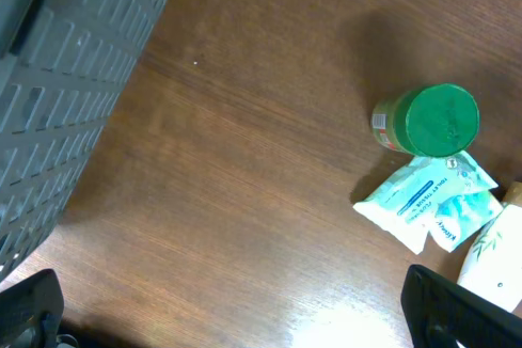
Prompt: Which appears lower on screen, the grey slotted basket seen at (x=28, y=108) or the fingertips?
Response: The fingertips are lower in the photo.

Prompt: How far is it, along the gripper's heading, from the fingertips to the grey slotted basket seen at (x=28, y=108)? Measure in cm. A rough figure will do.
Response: 11 cm or so.

